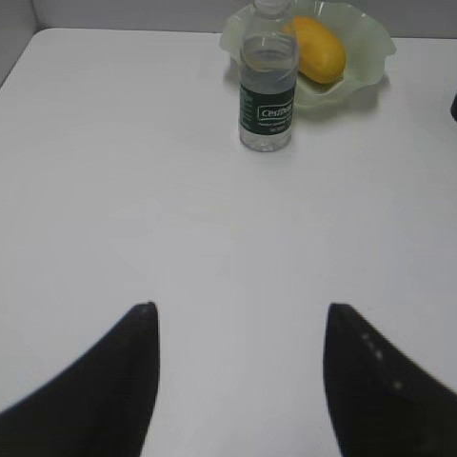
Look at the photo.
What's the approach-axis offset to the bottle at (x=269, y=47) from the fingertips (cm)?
36.5cm or so.
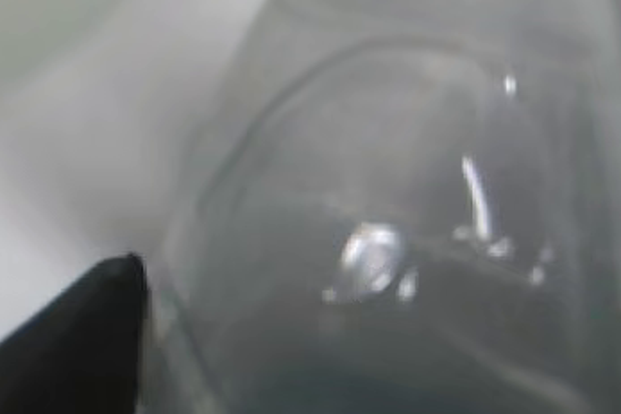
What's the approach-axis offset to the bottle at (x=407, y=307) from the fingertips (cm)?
1.3cm or so.
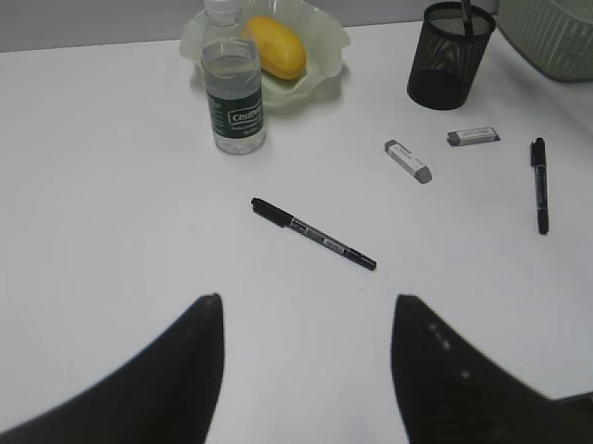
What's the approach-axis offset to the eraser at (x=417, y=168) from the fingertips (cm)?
37.4cm or so.
